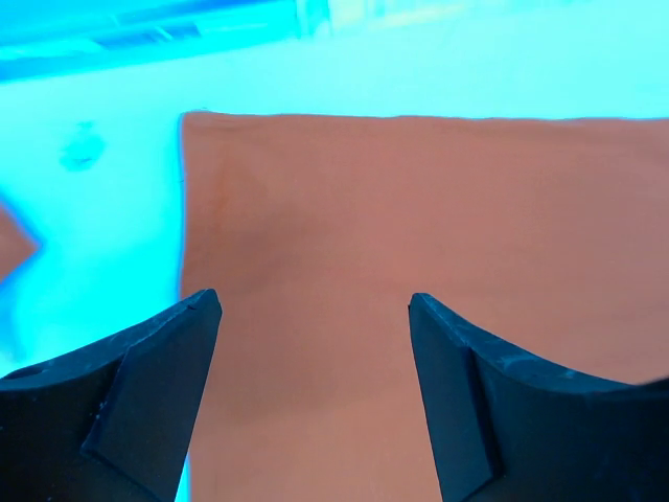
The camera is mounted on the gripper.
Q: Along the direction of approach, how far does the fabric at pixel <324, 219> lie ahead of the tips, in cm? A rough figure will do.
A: ~11 centimeters
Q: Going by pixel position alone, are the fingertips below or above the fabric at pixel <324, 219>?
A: below
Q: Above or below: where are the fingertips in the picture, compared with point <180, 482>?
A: above
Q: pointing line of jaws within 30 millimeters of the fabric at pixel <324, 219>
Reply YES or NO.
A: NO
